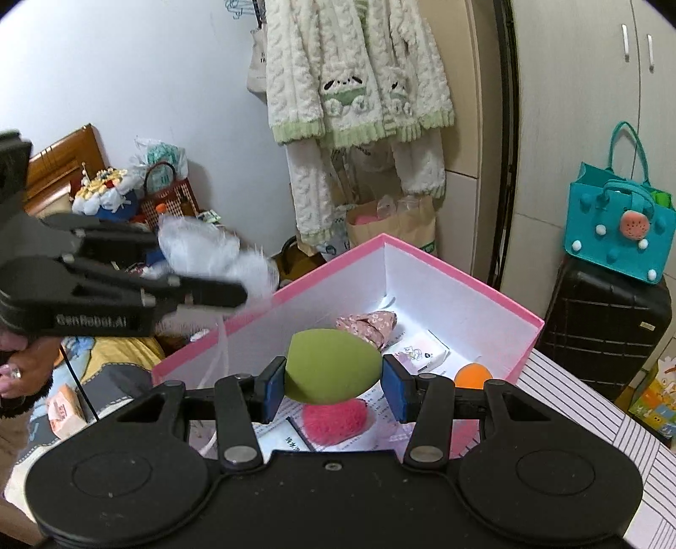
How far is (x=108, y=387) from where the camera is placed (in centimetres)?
62.5

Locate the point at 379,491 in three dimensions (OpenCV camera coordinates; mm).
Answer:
(9, 37, 50)

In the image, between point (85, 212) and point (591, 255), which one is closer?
point (591, 255)

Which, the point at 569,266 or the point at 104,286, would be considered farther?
the point at 569,266

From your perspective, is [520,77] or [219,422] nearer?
[219,422]

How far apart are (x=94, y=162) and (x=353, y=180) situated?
1.090 metres

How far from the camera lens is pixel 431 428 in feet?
0.233

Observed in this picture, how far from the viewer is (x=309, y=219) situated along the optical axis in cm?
89.5

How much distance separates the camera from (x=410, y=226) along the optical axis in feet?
3.317

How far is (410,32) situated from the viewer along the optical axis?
63.9cm

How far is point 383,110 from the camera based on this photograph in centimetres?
74.2

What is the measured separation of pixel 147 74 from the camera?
802 millimetres

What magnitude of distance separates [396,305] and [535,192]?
672 mm

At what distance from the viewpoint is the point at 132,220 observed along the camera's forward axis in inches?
35.30

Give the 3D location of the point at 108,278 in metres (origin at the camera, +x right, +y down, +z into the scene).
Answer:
(-0.104, -0.007, 0.119)

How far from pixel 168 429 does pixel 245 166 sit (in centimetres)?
136.1

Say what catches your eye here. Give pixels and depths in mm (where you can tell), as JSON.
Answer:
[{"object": "orange ball", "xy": [473, 375], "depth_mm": 268}, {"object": "striped table", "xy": [592, 425]}, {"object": "tissue pack", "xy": [423, 350], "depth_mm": 319}, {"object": "puff", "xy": [202, 251], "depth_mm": 164}, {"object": "green egg-shaped sponge", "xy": [331, 364], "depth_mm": 143}, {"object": "floral scrunchie", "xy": [367, 323], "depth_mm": 317}]

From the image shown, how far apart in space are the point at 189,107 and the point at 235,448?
1302 mm
